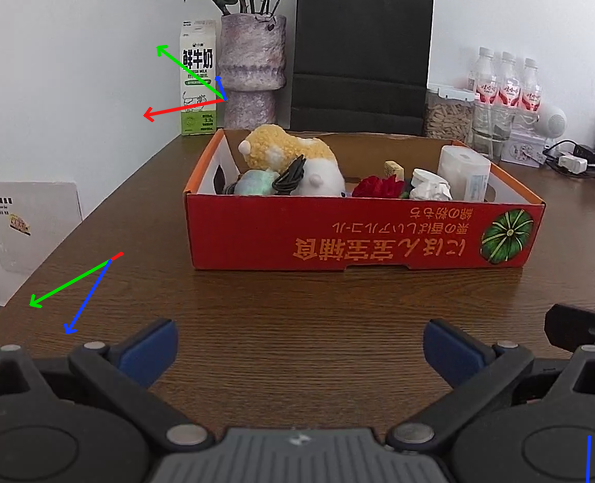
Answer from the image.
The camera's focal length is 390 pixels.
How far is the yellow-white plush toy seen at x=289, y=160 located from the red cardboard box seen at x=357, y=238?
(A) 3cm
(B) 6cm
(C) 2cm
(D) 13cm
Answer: (D) 13cm
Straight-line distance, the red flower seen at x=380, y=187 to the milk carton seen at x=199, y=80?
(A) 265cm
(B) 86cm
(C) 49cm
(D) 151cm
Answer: (C) 49cm
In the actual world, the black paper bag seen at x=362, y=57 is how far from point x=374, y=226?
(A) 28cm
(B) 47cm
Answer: (B) 47cm
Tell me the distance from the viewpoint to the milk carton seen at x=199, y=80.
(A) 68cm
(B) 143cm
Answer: (A) 68cm
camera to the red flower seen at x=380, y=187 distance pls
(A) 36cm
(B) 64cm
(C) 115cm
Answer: (A) 36cm
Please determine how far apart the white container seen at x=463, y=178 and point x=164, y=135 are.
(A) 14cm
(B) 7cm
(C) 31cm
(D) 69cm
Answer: (D) 69cm
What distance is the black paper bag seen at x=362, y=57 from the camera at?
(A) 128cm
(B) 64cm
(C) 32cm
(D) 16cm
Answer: (B) 64cm
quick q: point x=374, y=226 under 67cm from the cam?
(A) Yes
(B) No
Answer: (A) Yes
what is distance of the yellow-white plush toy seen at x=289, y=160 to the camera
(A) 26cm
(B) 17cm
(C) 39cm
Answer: (C) 39cm
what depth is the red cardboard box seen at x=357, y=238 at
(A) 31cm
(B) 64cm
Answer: (A) 31cm
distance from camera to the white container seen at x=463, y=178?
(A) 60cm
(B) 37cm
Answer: (B) 37cm
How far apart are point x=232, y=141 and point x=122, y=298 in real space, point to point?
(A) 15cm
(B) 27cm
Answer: (B) 27cm
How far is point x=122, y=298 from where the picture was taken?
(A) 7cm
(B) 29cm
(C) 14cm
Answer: (B) 29cm
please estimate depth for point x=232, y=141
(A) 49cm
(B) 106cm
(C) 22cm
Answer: (A) 49cm
